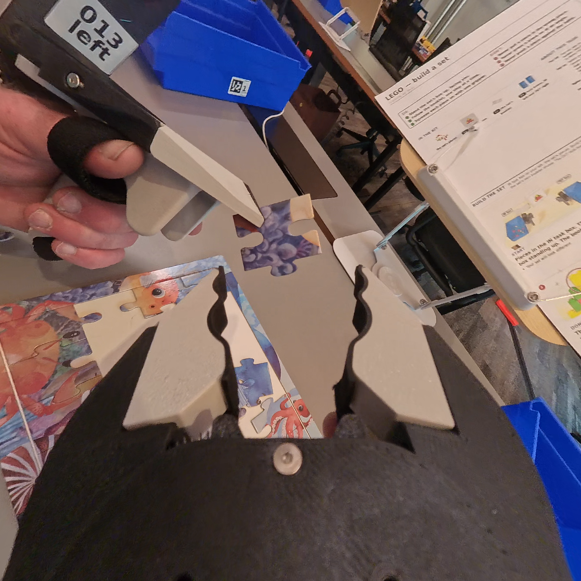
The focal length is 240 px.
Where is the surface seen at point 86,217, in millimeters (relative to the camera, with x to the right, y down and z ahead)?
(-129, -46, 155)

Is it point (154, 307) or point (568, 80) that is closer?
point (154, 307)

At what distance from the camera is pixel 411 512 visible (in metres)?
0.043

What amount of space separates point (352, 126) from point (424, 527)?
352.5 centimetres

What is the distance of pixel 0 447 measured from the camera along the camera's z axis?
162mm

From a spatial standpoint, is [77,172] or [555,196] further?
[555,196]

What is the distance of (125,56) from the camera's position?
0.170m

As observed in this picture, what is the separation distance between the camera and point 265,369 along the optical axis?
273mm

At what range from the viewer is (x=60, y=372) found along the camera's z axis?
0.192 m

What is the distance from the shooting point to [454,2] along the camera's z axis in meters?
4.877

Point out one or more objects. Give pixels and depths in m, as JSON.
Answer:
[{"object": "partly built sea-creature puzzle", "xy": [47, 339], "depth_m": 0.197}, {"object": "blue bin", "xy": [220, 53], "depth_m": 0.391}, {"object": "white stand", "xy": [358, 251], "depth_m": 0.459}, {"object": "instruction board", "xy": [503, 151], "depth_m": 0.313}]

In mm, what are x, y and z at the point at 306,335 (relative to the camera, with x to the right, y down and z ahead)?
(21, 60, 321)

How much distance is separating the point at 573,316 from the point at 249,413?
38.3 centimetres

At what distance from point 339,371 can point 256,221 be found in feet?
0.815

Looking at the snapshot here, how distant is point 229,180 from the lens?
13.3cm

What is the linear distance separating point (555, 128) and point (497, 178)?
0.090 m

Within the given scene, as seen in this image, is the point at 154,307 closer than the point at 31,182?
No

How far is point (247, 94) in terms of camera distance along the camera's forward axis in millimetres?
483
